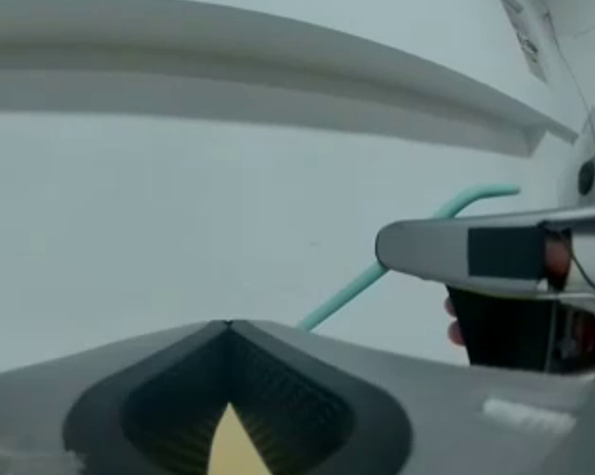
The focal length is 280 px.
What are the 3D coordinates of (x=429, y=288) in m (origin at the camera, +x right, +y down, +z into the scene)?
(0.361, 0.146, 0.809)

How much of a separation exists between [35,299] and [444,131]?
1.123 metres

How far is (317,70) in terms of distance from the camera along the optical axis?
2.033 feet

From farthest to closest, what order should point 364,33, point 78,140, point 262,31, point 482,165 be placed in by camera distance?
point 482,165 > point 364,33 > point 262,31 > point 78,140

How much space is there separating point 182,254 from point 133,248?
0.089 meters

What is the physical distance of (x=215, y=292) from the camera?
1.708ft

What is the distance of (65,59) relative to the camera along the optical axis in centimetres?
34.6

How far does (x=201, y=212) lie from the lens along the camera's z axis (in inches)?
19.73

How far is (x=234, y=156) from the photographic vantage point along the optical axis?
0.527 meters

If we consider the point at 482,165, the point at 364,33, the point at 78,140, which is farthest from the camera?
the point at 482,165

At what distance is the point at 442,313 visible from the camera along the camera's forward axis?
33.27 inches

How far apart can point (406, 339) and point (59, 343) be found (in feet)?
2.564

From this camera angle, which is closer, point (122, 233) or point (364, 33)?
point (122, 233)

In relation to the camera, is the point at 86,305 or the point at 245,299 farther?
the point at 245,299

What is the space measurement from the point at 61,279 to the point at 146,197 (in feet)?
0.688

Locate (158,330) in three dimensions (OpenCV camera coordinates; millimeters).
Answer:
(-237, 176, 471)

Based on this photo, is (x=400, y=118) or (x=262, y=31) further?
(x=400, y=118)

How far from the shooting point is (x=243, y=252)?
54.5 cm

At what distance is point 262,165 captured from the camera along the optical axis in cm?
55.8

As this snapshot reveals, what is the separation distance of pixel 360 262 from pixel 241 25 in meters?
0.559

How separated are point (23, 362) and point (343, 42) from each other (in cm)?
87.0

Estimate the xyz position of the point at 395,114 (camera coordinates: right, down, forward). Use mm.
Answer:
(280, -322, 748)

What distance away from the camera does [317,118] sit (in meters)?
0.622
